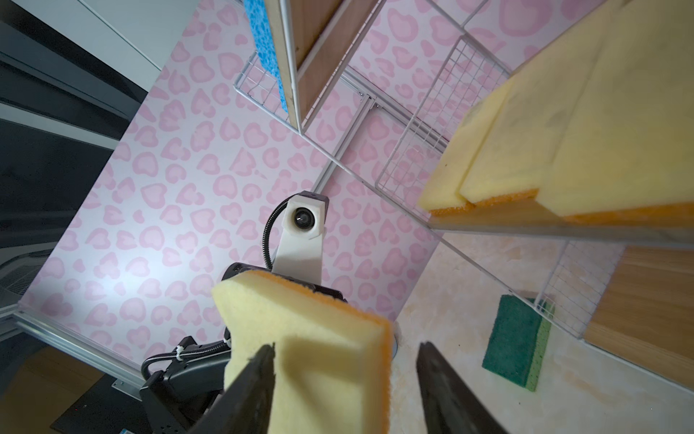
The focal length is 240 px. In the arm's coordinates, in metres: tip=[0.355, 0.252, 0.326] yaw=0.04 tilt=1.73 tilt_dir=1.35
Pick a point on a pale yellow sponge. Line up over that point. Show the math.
Pale yellow sponge: pixel (442, 199)
Going straight down, the gripper lands at: (434, 413)
Error right in the picture ≈ 0.085 m
Error up in the picture ≈ 0.129 m
Picture right, in the arm's axes = (cos(yaw), sin(yaw)) = (cos(0.04), sin(0.04)) = (0.999, 0.040)
Picture up, in the arm's axes = (-sin(yaw), cos(yaw)) = (-0.040, 0.999)
Move = error right × picture right + error up × picture up = 0.085 × (0.999, 0.040) + 0.129 × (-0.040, 0.999) = (0.080, 0.132) m
Target = tip + move = (0.355, 0.252) + (0.080, 0.132) = (0.435, 0.384) m
Distance to move = √(0.080² + 0.132²) = 0.154 m
Lined up already (within 0.02 m)? 0.154 ≥ 0.02, so no
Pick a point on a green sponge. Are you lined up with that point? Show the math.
Green sponge: pixel (514, 354)
Going straight down, the gripper lands at: (434, 413)
Error right in the picture ≈ -0.010 m, after correcting for the viewing angle (in raw pixels, the point is right of the landing spot)
Error up in the picture ≈ 0.220 m
Picture right, in the arm's axes = (cos(yaw), sin(yaw)) = (cos(0.04), sin(0.04)) = (0.999, 0.040)
Picture up, in the arm's axes = (-sin(yaw), cos(yaw)) = (-0.040, 0.999)
Move = error right × picture right + error up × picture up = -0.010 × (0.999, 0.040) + 0.220 × (-0.040, 0.999) = (-0.019, 0.219) m
Target = tip + move = (0.355, 0.252) + (-0.019, 0.219) = (0.336, 0.471) m
Distance to move = √((-0.019)² + 0.219²) = 0.220 m
Lined up (within 0.02 m)? 0.220 ≥ 0.02, so no
